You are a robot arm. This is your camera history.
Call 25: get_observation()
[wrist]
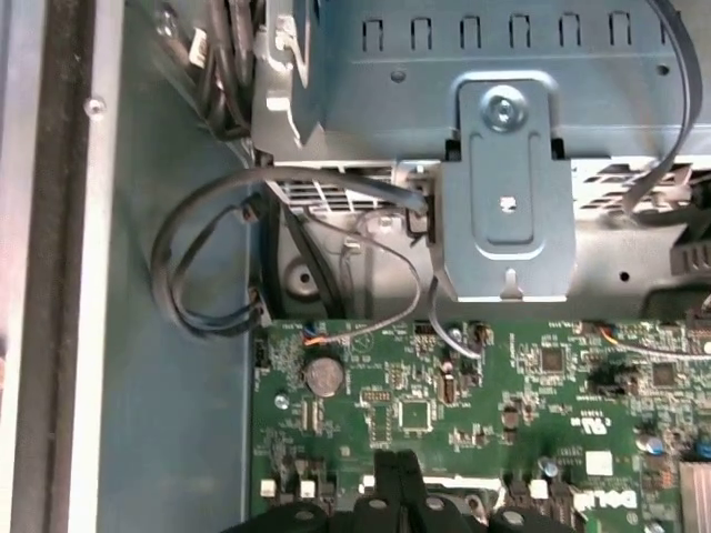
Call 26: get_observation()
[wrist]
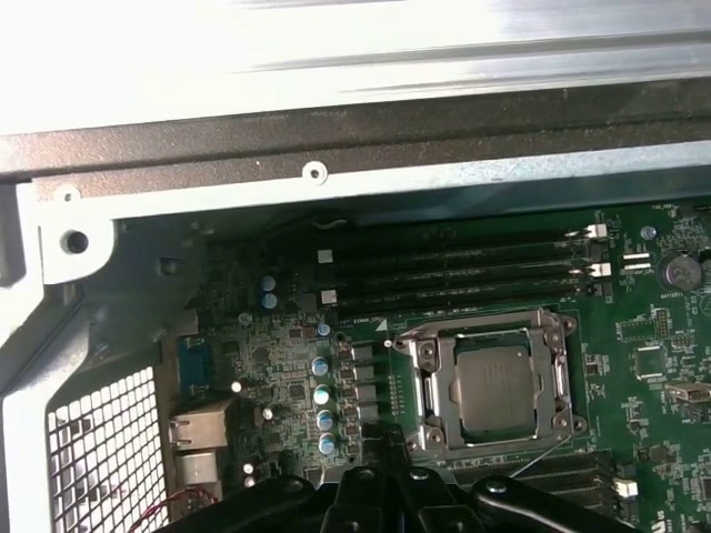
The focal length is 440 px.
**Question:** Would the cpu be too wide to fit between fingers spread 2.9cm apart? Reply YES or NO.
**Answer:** YES

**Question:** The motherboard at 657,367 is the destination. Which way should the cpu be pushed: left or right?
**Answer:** Right

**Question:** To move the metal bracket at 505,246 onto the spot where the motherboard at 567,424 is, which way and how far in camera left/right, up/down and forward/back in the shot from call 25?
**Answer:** Right: 5.8cm, then down: 9.0cm, then forward: 7.1cm

